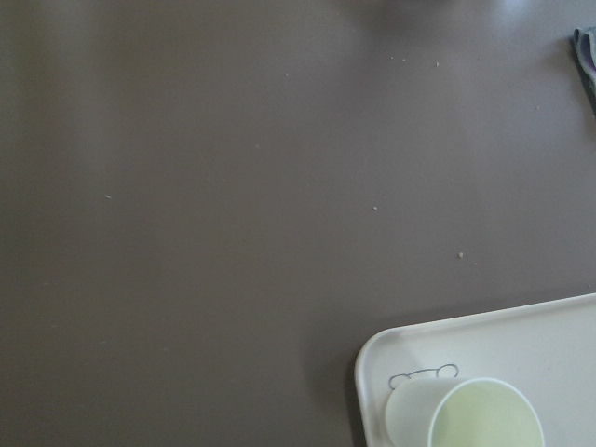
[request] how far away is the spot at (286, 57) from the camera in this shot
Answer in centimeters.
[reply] 37 cm
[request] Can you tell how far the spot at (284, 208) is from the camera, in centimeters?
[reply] 34 cm
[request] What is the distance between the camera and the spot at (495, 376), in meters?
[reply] 0.35 m
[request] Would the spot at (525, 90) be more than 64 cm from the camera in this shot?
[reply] no
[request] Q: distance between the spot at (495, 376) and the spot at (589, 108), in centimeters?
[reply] 29 cm
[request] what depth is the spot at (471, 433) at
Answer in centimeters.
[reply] 31 cm
